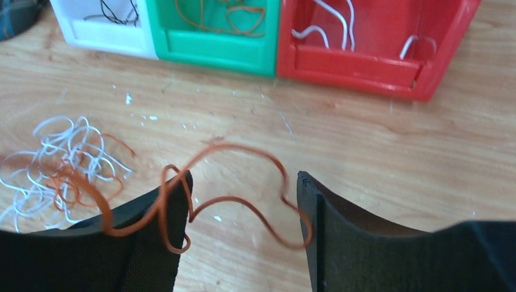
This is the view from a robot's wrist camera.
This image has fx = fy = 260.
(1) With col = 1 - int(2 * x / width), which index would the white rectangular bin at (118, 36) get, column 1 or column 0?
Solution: column 1
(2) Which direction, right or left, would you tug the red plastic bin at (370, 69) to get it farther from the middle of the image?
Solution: right
